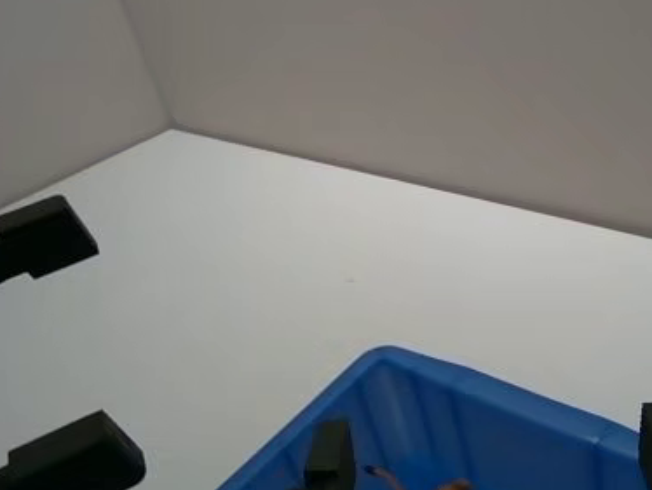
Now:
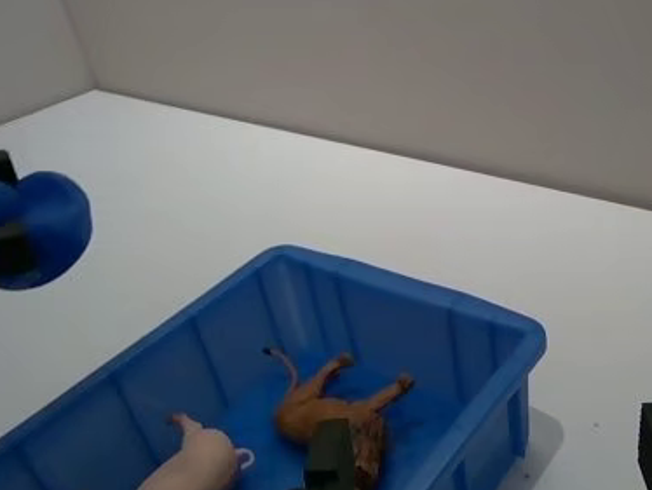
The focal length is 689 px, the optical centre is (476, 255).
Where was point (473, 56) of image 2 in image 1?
[584, 98]
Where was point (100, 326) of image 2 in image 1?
[181, 418]
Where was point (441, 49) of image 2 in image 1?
[547, 90]
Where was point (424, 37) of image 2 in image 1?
[527, 77]
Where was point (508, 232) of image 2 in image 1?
[631, 303]
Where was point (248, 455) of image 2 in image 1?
out of view
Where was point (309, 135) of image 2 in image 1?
[395, 179]
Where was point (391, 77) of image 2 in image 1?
[487, 120]
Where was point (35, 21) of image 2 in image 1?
[112, 64]
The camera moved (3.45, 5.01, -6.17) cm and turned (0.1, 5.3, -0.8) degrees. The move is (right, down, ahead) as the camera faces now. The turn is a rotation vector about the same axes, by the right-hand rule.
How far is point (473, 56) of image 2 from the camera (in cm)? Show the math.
Same point in image 1: (584, 98)
Lens distortion: small
Without the rotation = (584, 98) rotated by (-0.1, -5.3, 0.8) degrees = (522, 102)
Shift in x = 522 - 473 = 49 px
Pixels from centre = 522 - 476 = 46 px
Depth = (focal length * move right - pixels from centre * move ahead) / shift = (689 * 3.45 - 46 * (-6.17)) / 49 = (2377.05 - (-283.82)) / 49 = 2660.87 / 49 = 54.3 cm
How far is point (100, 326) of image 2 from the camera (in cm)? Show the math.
Same point in image 1: (181, 418)
Lens distortion: small
Without the rotation = (181, 418) rotated by (-0.1, -5.3, 0.8) degrees = (100, 422)
Shift in y = 422 - 326 = 96 px
Pixels from centre = 422 - 255 = 167 px
Depth = (focal length * move down - pixels from centre * move ahead) / shift = (689 * 5.01 - 167 * (-6.17)) / 96 = (3451.89 - (-1030.39)) / 96 = 4482.28 / 96 = 46.7 cm
